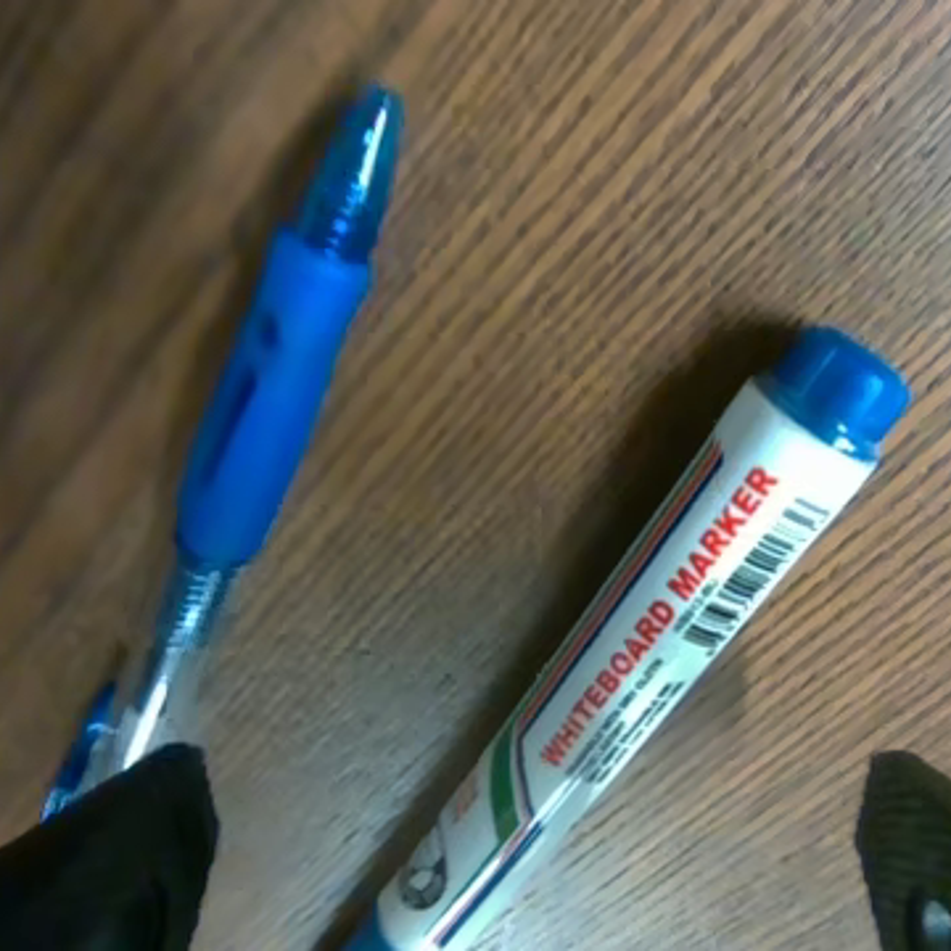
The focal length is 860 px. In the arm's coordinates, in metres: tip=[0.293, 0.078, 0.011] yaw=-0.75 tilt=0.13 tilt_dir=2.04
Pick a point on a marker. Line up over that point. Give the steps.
Marker: at (653, 648)
Spot straight below the gripper: (546, 741)
Offset right in the image: about 0.011 m
Offset up in the image: about 0.014 m
Image right, in the arm's axes = (cos(yaw), sin(yaw)) = (cos(-0.75), sin(-0.75)) = (0.732, -0.682)
Image up, in the arm's axes = (-sin(yaw), cos(yaw)) = (0.682, 0.732)
Move = offset right * image right + offset up * image up = 0.011 * (0.732, -0.682) + 0.014 * (0.682, 0.732) = (0.018, 0.003) m
New position = tip + move = (0.293, 0.078) + (0.018, 0.003) = (0.311, 0.081) m
Distance to move = sqrt(0.018^2 + 0.003^2) = 0.018 m
Lined up before moving (within 0.02 m)? 0.018 < 0.02, so yes
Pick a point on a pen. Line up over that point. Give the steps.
Pen: at (260, 426)
Spot straight below the gripper: (546, 741)
Offset right in the image: about -0.033 m
Offset up in the image: about 0.037 m
Image right, in the arm's axes = (cos(yaw), sin(yaw)) = (cos(-0.75), sin(-0.75)) = (0.732, -0.682)
Image up, in the arm's axes = (-sin(yaw), cos(yaw)) = (0.682, 0.732)
Move = offset right * image right + offset up * image up = -0.033 * (0.732, -0.682) + 0.037 * (0.682, 0.732) = (0.001, 0.050) m
New position = tip + move = (0.293, 0.078) + (0.001, 0.050) = (0.294, 0.128) m
Distance to move = sqrt(0.001^2 + 0.050^2) = 0.050 m
Lined up before moving (within 0.02 m)? 0.050 >= 0.02, so no
